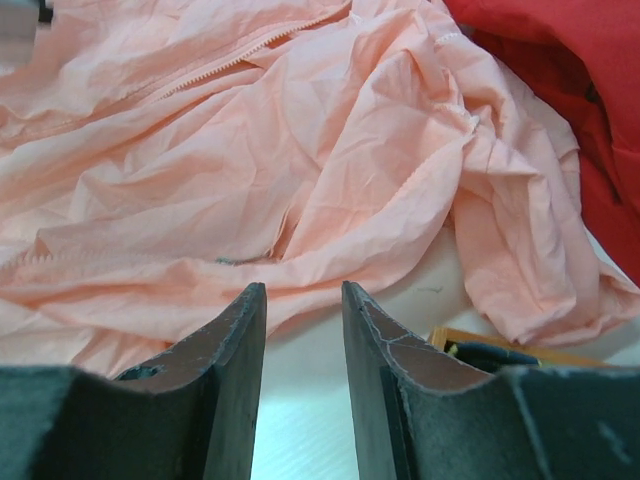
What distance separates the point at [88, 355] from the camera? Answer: Somewhere near 9.4 in.
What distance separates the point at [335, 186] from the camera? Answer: Somewhere near 10.7 in.
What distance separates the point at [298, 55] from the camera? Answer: Somewhere near 11.9 in.
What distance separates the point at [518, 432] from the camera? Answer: Somewhere near 1.3 in.
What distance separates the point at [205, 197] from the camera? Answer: Somewhere near 12.2 in.
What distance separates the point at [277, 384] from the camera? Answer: Somewhere near 10.6 in.
